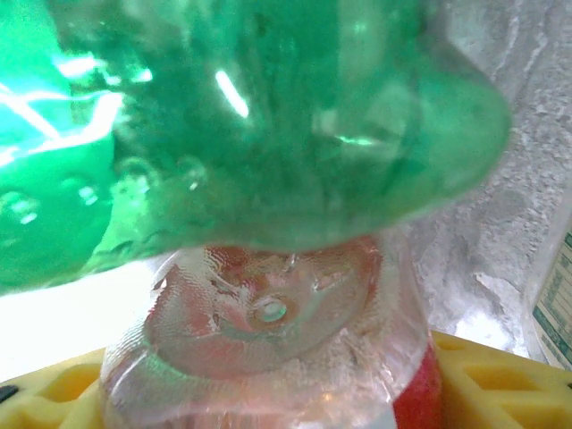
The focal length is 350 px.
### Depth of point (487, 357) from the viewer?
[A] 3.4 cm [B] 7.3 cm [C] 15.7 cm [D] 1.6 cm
B

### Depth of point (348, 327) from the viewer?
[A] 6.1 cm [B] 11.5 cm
A

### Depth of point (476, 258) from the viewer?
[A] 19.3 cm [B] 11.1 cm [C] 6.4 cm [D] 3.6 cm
B

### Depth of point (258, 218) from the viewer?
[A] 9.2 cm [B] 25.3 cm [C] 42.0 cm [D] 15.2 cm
A

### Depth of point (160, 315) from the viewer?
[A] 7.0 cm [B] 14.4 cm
A

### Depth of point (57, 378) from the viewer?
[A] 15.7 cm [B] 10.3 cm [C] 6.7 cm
C

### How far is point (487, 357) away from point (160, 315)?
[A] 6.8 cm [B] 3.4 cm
A

